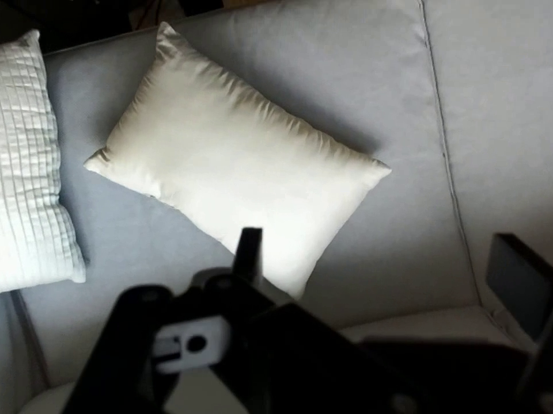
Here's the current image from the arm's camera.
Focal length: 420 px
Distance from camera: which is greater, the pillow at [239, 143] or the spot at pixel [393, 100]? The spot at pixel [393, 100]
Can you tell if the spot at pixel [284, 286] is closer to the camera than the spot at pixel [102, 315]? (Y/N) Y
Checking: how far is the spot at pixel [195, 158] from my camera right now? Approximately 638 mm
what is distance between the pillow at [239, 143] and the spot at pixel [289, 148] Approximately 75 mm
